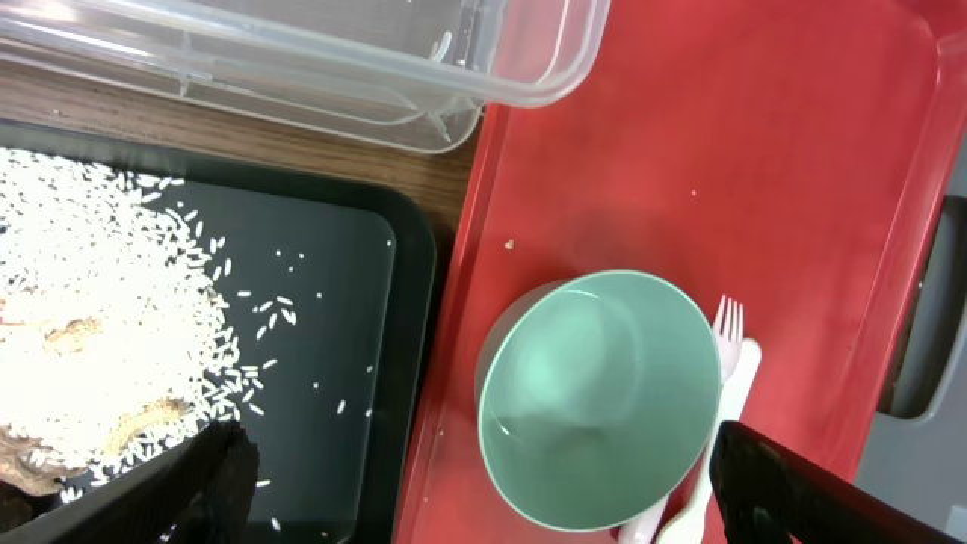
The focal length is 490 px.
the red tray near (733, 168) left-right offset from the jaws (inches; count left as positive) = -5.4
the pale green bowl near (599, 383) distance from fingertips (inches) = 7.1
the red tray near (733, 168) above/below tool axis (wrist cam) (inches; positive means down) = -0.2
L/R offset from the gripper to the black tray near (351, 224) (inches; count left as positive) = 2.3
